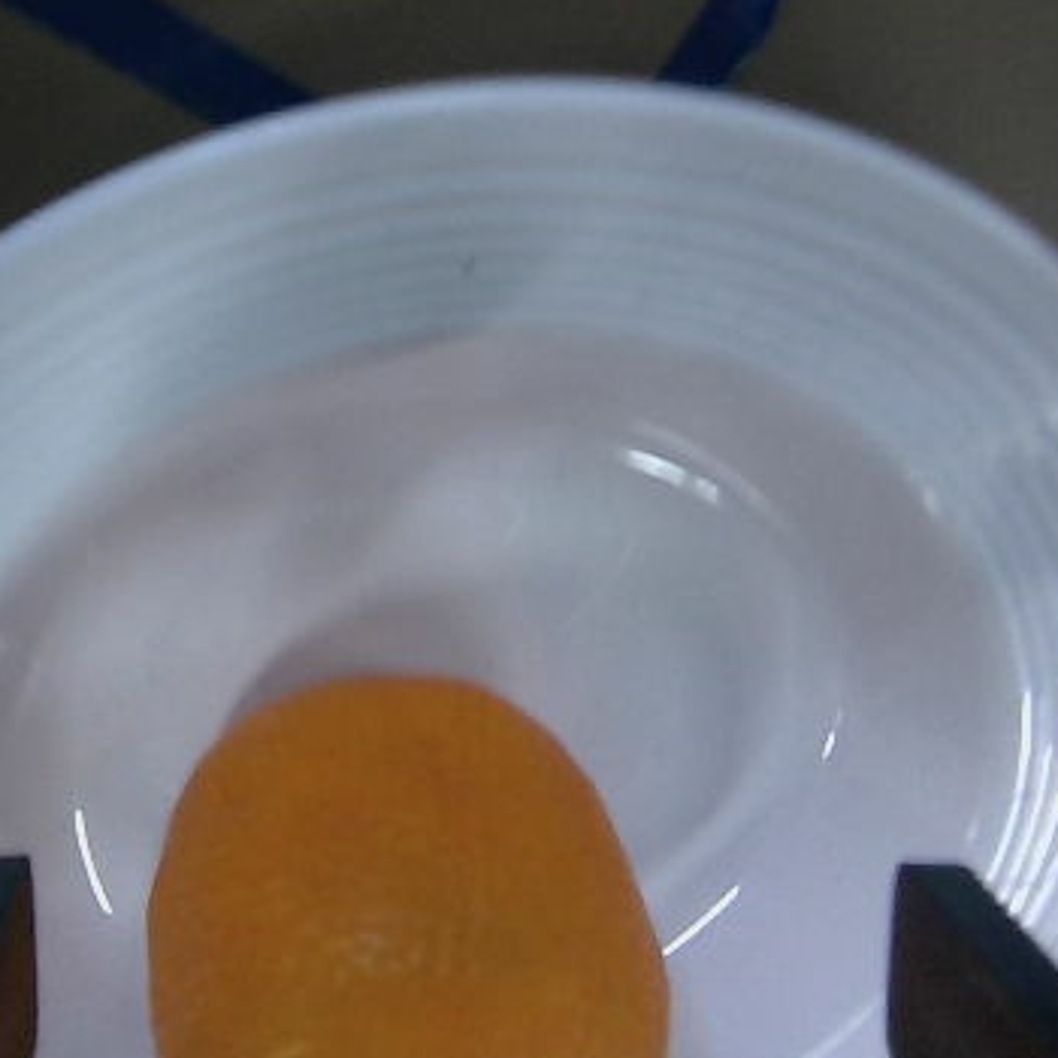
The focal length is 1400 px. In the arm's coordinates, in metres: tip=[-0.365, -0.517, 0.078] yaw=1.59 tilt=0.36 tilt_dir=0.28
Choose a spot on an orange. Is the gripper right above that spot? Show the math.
Orange: pixel (400, 932)
Spot straight below the gripper: (368, 568)
Gap right in the picture: about -0.002 m
Gap up in the picture: about -0.024 m
Picture right, in the arm's axes = (cos(yaw), sin(yaw)) = (cos(1.59), sin(1.59)) = (-0.019, 1.000)
Picture up, in the arm's axes = (-sin(yaw), cos(yaw)) = (-1.000, -0.019)
Move = gap right * picture right + gap up * picture up = -0.002 * (-0.019, 1.000) + (-0.024) * (-1.000, -0.019) = (0.024, -0.002) m
Goal = tip + move = (-0.365, -0.517) + (0.024, -0.002) = (-0.341, -0.519) m
Length of the move = sqrt(0.024^2 + (-0.002)^2) = 0.024 m
Lined up (within 0.02 m)? 0.024 >= 0.02, so no
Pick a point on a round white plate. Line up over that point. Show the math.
Round white plate: pixel (648, 409)
Spot straight below the gripper: (368, 568)
Gap right in the picture: about 0.040 m
Gap up in the picture: about 0.032 m
Picture right, in the arm's axes = (cos(yaw), sin(yaw)) = (cos(1.59), sin(1.59)) = (-0.019, 1.000)
Picture up, in the arm's axes = (-sin(yaw), cos(yaw)) = (-1.000, -0.019)
Move = gap right * picture right + gap up * picture up = 0.040 * (-0.019, 1.000) + 0.032 * (-1.000, -0.019) = (-0.033, 0.039) m
Goal = tip + move = (-0.365, -0.517) + (-0.033, 0.039) = (-0.398, -0.478) m
Length of the move = sqrt((-0.033)^2 + 0.039^2) = 0.051 m
Lined up before the move (within 0.02 m)? 0.051 >= 0.02, so no
